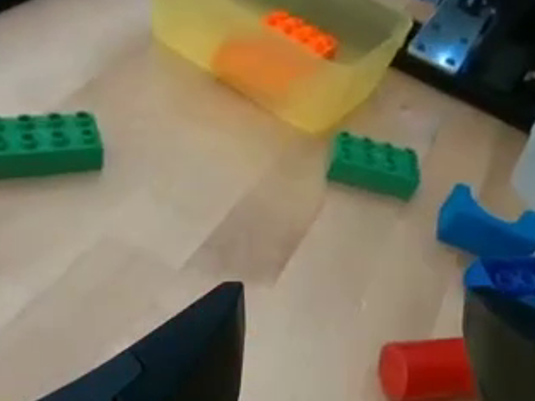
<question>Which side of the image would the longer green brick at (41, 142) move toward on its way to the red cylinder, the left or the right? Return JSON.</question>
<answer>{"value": "right"}</answer>
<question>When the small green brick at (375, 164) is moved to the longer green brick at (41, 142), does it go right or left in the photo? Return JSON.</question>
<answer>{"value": "left"}</answer>
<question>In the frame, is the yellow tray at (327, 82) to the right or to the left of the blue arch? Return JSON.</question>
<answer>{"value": "left"}</answer>
